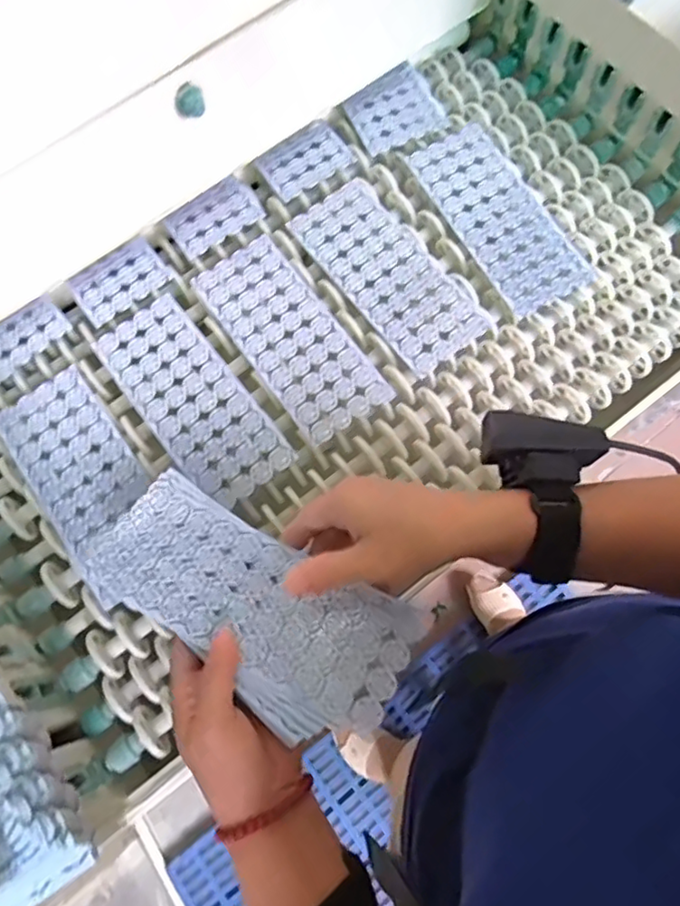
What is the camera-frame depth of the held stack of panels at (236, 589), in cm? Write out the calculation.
Opposite edges: (105, 534), (391, 698)
Real size parallel to the image plane: about 22.0 cm
Apparent size = sqrt((391 - 105)^2 + (698 - 534)^2) = 330 px
Focal length: about 610 px
Distance from the camera = focal length * real size / apparent size = 610 * 22.0 / 330 = 40.7 cm
